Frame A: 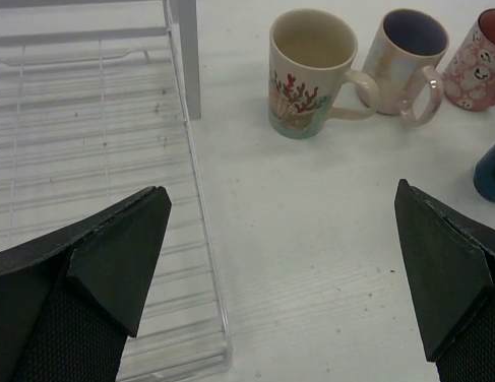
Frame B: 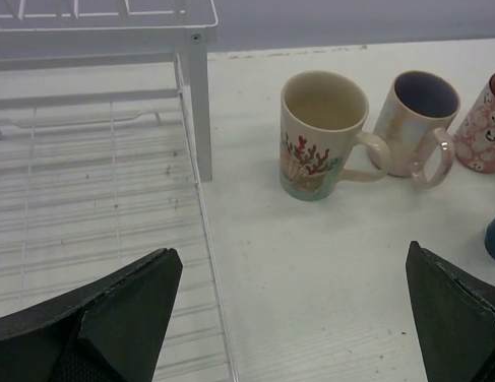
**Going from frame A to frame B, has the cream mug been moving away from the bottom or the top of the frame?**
The top.

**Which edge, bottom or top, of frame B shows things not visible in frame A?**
Top.

